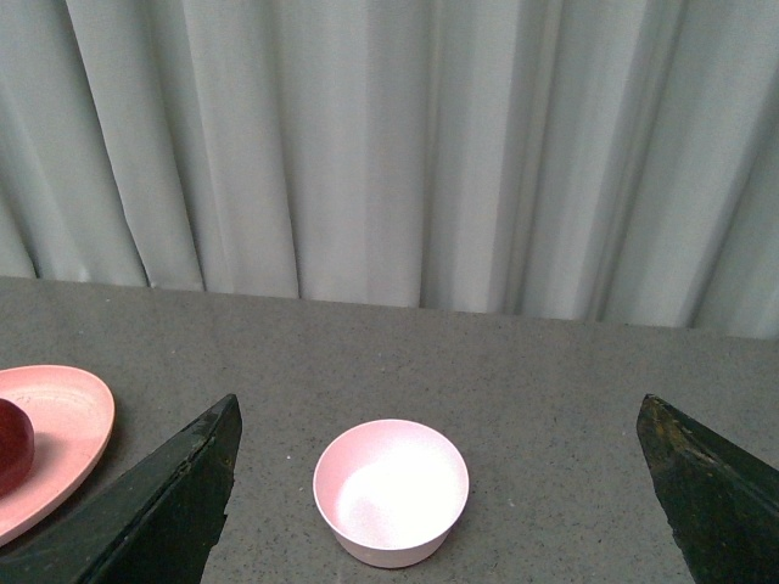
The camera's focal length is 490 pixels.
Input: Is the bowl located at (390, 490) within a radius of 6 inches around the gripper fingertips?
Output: Nope.
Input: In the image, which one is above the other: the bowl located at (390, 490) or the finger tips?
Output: The finger tips.
